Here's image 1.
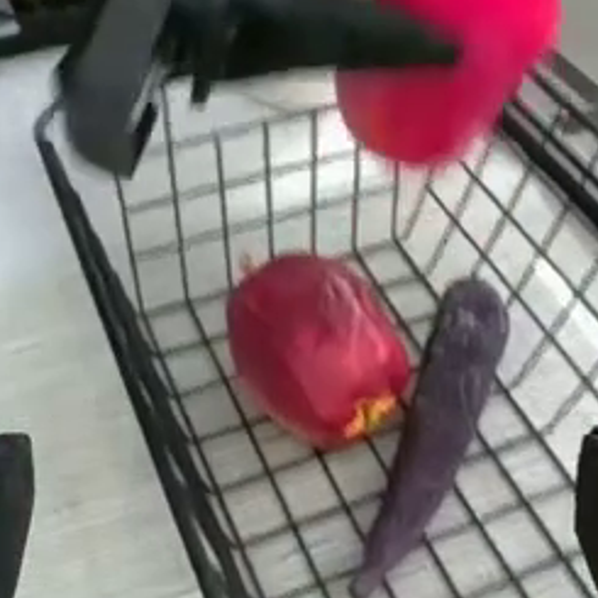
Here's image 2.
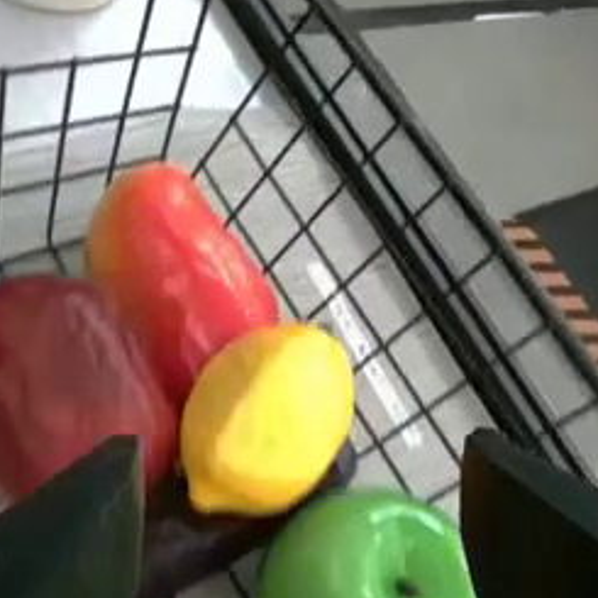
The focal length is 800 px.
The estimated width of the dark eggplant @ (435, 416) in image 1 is 1 inch.
